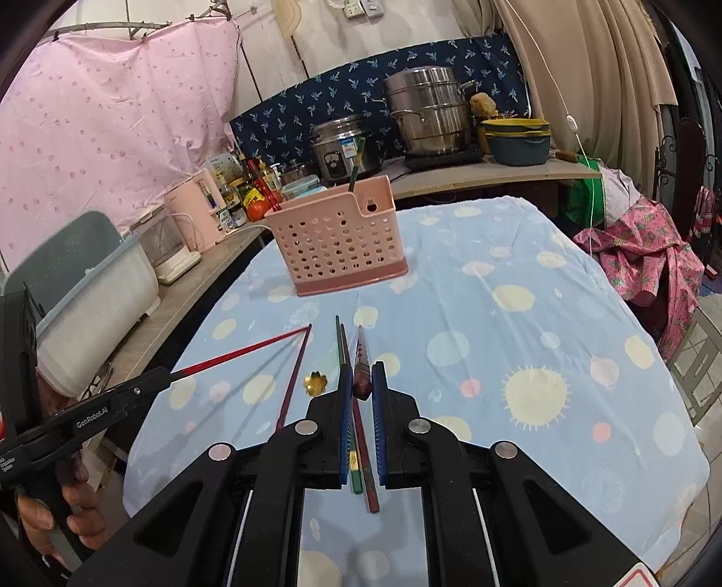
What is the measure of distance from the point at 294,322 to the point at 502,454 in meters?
0.365

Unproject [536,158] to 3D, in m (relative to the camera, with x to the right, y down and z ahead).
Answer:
(0.539, -0.450, 0.661)

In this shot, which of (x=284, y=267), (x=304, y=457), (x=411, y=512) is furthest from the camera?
(x=284, y=267)

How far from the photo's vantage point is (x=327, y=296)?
42.9cm

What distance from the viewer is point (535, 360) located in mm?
236

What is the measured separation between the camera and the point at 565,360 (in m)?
0.221

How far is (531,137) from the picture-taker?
603mm

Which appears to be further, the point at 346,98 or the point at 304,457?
the point at 346,98

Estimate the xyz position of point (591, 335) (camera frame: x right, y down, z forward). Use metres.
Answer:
(0.248, 0.035, 0.228)

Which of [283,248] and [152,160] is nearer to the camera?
[283,248]

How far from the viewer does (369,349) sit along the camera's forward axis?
317 millimetres

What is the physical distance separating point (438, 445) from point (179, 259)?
0.844m

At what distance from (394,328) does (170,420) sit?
33.7cm

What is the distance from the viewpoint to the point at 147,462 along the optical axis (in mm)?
244

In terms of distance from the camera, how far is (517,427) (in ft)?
0.633

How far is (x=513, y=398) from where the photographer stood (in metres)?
0.215

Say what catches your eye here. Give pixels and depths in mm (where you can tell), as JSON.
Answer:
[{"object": "pink perforated plastic utensil holder", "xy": [345, 242], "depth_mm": 396}, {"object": "bench", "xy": [519, 325], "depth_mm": 275}, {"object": "gold band", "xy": [316, 384]}, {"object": "plain dark red chopstick", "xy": [292, 384], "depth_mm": 307}, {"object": "dark maroon patterned chopstick", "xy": [362, 361]}]

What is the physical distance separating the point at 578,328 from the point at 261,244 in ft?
2.712
